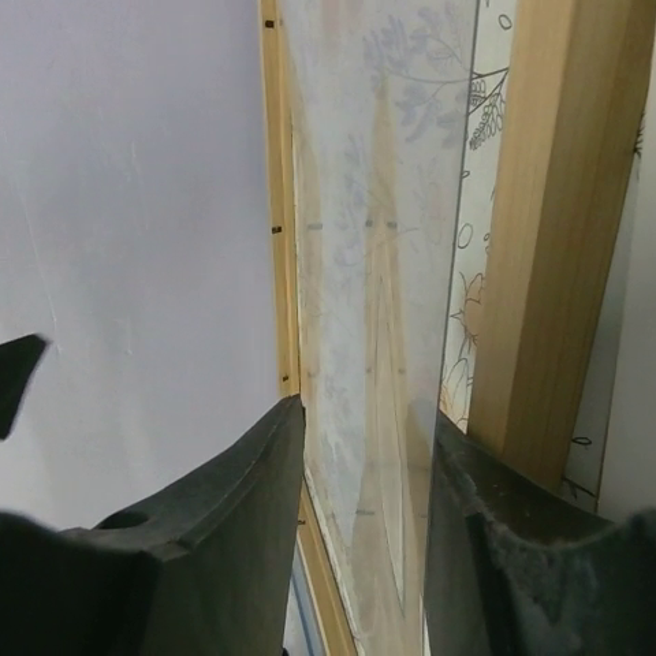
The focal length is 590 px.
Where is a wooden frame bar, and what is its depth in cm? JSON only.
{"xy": [580, 60], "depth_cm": 8.2}
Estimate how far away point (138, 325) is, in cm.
59.4
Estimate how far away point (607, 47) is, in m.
0.081
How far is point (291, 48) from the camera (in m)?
0.346
